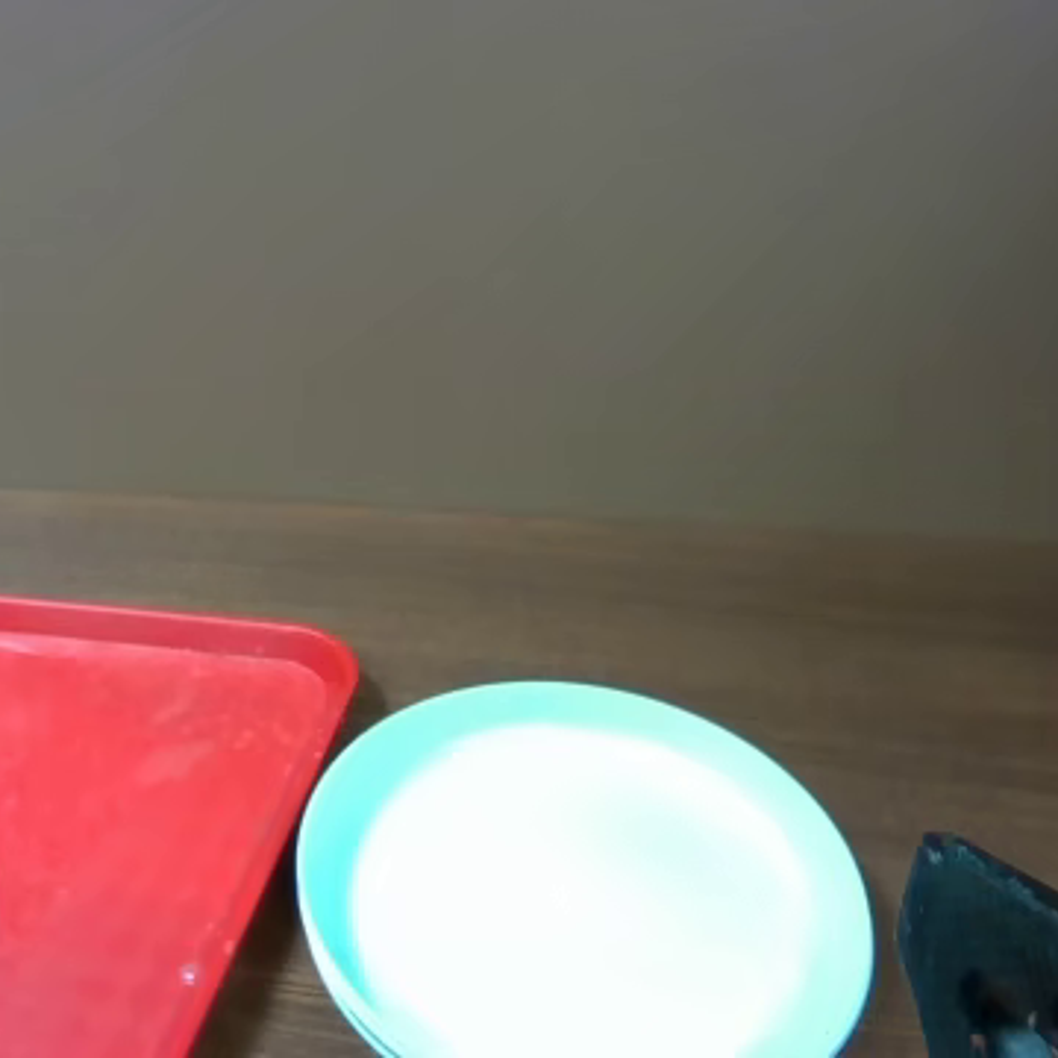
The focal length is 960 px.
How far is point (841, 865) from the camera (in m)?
0.312
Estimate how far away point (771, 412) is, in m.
0.582
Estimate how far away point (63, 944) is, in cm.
31.0
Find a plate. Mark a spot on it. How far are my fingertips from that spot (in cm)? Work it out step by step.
Where the fingertips would meet: at (442, 875), depth ≈ 9.5 cm
Plate: at (580, 883), depth ≈ 32.6 cm
Forward = object depth - fingertip depth = 32.6 - 9.5 = 23.1 cm
Right of the fingertips ≈ 4.7 cm
Down from the fingertips ≈ 8.8 cm
Distance = √(forward² + right² + down²) = √(23.1² + 4.7² + 8.8²) = 25.2 cm
